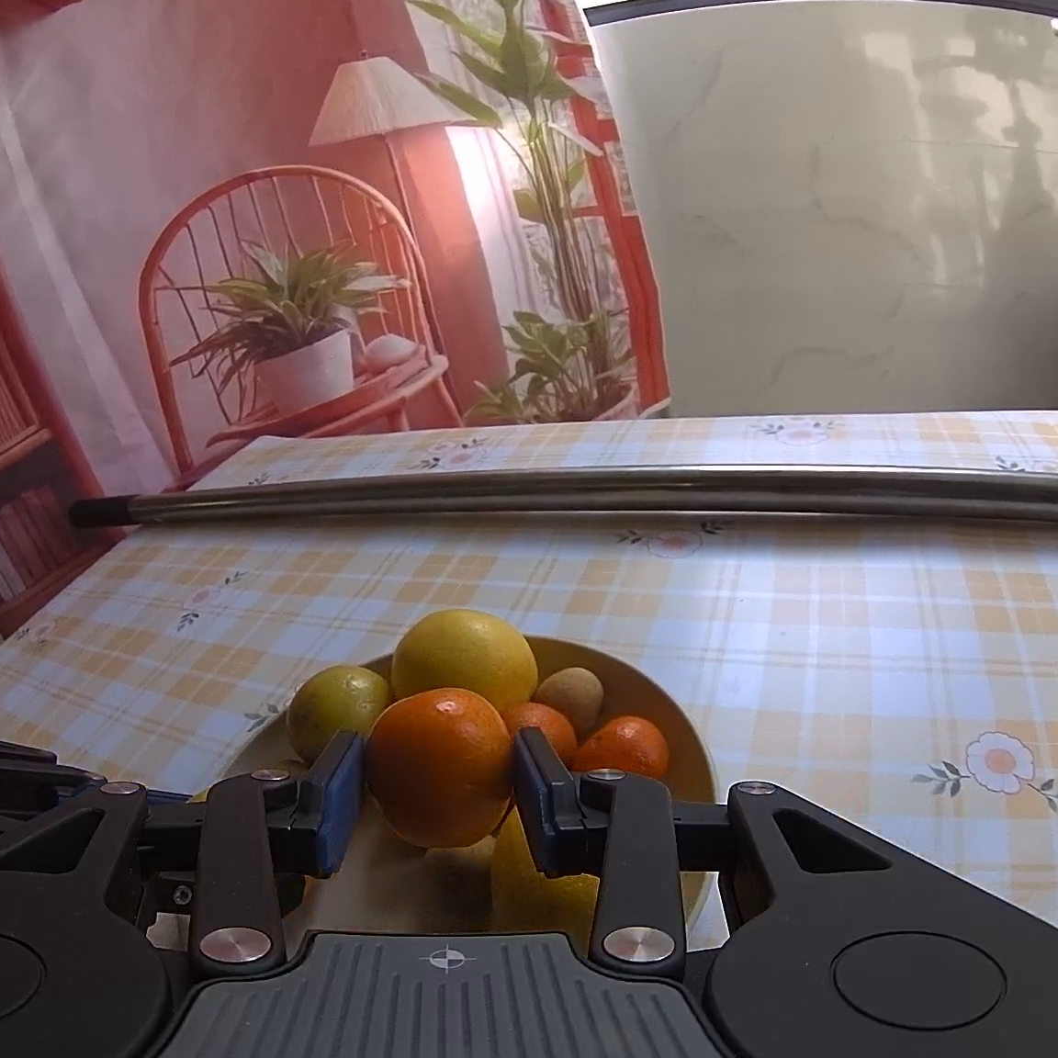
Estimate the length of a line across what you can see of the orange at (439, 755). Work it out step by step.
True size ≈ 3.3 cm
Endpoints: (439, 688), (439, 847)
Size in pixels = 847 − 688 = 159 px
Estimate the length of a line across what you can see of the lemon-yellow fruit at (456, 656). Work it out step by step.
True size ≈ 5.6 cm
Endpoints: (395, 649), (535, 667)
Size in pixels = √((535 − 395)² + (667 − 649)²) = 141 px
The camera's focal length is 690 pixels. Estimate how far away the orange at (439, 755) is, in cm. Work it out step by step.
Depth = focal length × true size / size in pixels = 690 × 3.3 / 159 = 14.3 cm
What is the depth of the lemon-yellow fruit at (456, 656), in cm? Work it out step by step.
Depth = focal length × true size / size in pixels = 690 × 5.6 / 141 = 27.4 cm
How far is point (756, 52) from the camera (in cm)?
91.0
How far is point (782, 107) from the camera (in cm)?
96.0
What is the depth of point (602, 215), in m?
1.06
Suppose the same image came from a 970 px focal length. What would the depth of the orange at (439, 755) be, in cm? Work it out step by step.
Depth = focal length × true size / size in pixels = 970 × 3.3 / 159 = 20.1 cm
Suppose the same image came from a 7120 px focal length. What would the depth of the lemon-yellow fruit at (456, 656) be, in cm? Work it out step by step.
Depth = focal length × true size / size in pixels = 7120 × 5.6 / 141 = 282.8 cm
